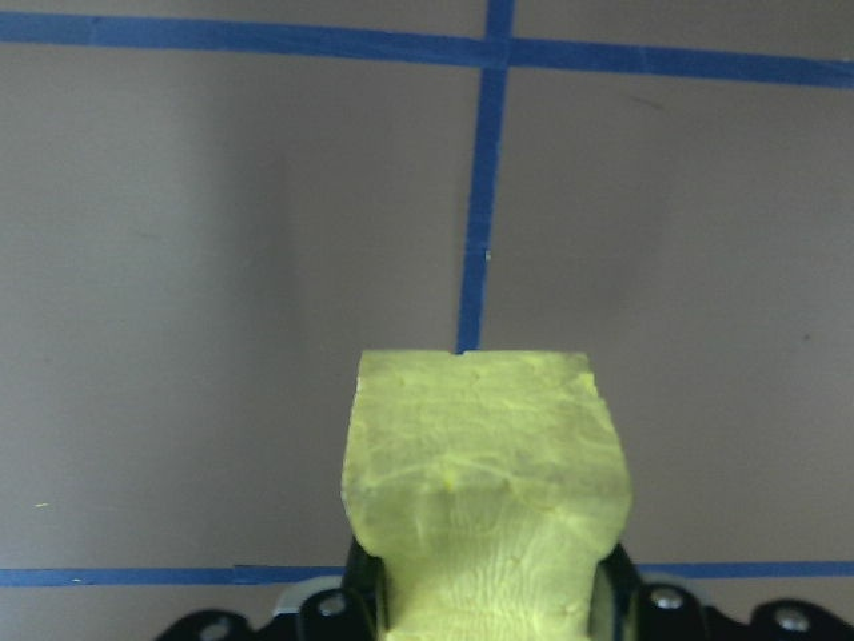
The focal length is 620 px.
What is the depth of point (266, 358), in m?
0.260
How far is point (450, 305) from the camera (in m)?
0.257
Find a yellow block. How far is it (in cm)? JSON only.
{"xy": [481, 481], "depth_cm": 12.4}
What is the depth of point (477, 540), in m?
0.127
